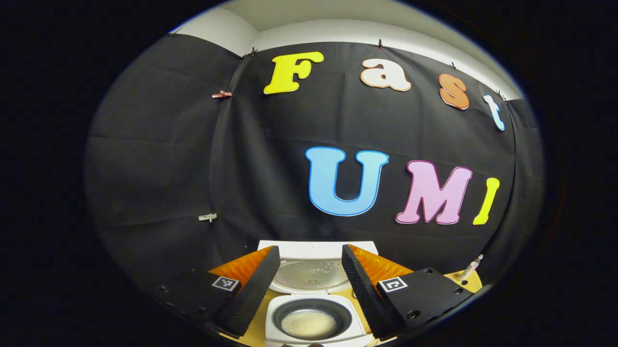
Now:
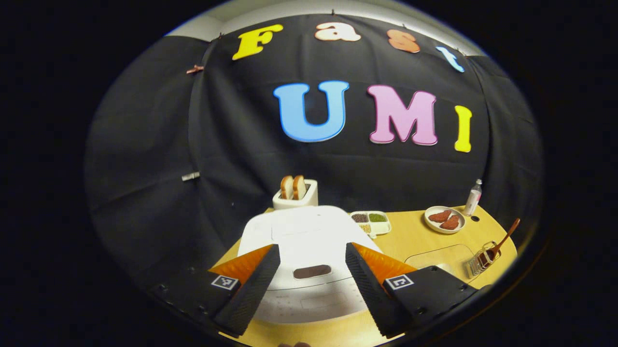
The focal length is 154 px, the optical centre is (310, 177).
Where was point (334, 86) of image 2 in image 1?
[373, 158]
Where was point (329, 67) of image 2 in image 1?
[370, 127]
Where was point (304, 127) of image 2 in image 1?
[332, 201]
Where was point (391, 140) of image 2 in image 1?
[415, 221]
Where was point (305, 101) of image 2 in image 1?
[338, 171]
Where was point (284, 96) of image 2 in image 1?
[317, 160]
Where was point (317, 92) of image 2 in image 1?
[353, 162]
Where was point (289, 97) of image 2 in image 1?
[322, 163]
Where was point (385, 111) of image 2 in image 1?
[418, 191]
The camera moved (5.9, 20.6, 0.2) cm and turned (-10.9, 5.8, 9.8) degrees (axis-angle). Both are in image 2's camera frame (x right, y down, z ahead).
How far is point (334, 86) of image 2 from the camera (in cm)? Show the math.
In image 1: (373, 158)
Lens distortion: too large to triangulate
Depth by eye ≈ 55.1 cm
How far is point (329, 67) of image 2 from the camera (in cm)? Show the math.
In image 1: (370, 127)
Lens distortion: too large to triangulate
Depth by eye ≈ 51.7 cm
